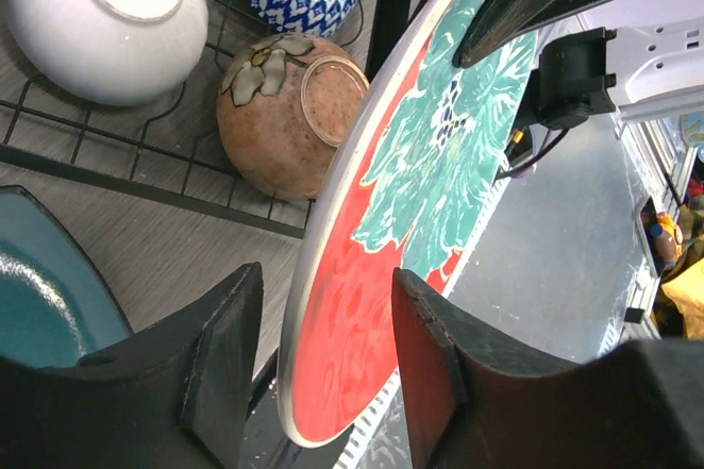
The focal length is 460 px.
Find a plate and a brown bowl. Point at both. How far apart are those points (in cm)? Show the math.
Plate: pixel (397, 218), depth ≈ 20.7 cm
Brown bowl: pixel (294, 88), depth ≈ 30.6 cm
Offset across the image ≈ 10.2 cm
Depth offset = 30.6 − 20.7 = 9.9 cm
Distance = √(offset across the image² + depth offset²) = √(10.2² + 9.9²) = 14.2 cm
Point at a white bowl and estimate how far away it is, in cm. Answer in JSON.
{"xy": [105, 14], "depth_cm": 24.1}
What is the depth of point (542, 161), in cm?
64.4
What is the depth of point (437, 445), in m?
0.081
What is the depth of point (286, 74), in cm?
30.8
